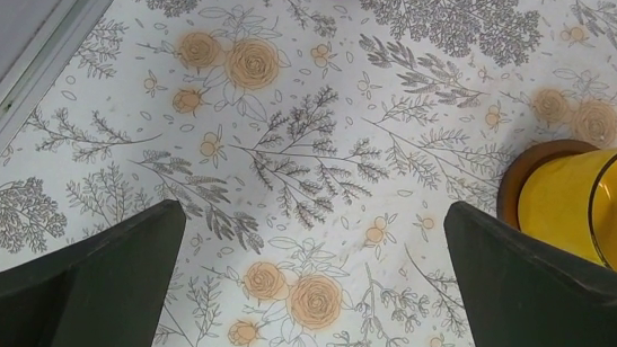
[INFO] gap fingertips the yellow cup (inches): 11
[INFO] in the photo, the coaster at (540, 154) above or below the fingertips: above
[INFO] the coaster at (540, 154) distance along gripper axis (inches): 5
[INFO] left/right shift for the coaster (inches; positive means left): -7
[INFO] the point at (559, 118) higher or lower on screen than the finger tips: higher
